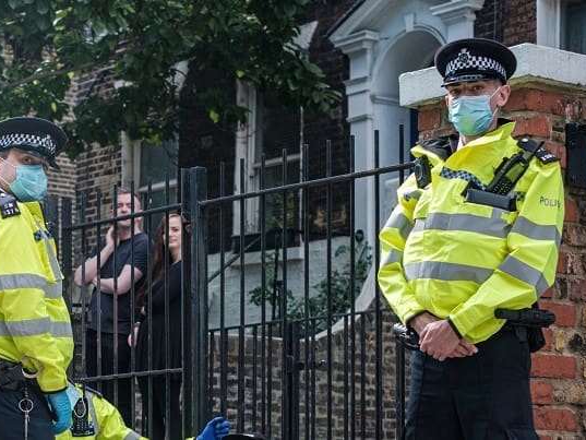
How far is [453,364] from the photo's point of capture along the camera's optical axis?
8.97m

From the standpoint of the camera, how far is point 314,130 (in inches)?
1036

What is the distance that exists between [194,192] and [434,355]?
13.0 feet

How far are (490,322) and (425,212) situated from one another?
67 cm

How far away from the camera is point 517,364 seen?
8.94 metres

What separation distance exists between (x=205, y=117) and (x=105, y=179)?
327cm

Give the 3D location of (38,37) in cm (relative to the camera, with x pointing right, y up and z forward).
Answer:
(-247, 177, 2421)

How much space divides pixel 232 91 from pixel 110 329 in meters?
13.8

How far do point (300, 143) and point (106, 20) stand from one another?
4477mm

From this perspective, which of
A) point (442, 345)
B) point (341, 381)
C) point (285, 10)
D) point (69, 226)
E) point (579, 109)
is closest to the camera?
point (442, 345)

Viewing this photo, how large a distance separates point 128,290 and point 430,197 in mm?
5461

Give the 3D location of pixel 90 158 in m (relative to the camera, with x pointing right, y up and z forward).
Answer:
(-2.61, 0.79, 32.18)

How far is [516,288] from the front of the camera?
8812 millimetres

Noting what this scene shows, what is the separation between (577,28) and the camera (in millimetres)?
22783

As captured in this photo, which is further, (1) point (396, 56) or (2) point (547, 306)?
(1) point (396, 56)

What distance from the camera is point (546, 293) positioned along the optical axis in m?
10.2

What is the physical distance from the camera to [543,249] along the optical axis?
349 inches

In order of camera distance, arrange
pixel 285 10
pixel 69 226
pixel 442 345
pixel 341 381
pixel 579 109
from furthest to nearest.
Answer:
pixel 285 10, pixel 341 381, pixel 69 226, pixel 579 109, pixel 442 345

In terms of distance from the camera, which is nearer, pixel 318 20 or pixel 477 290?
pixel 477 290

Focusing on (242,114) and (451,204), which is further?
(242,114)

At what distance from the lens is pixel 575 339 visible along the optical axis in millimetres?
10302

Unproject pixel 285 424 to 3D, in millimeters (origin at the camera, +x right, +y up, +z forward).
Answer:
(-36, -952, 11656)

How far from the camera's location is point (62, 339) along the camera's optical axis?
35.6 ft
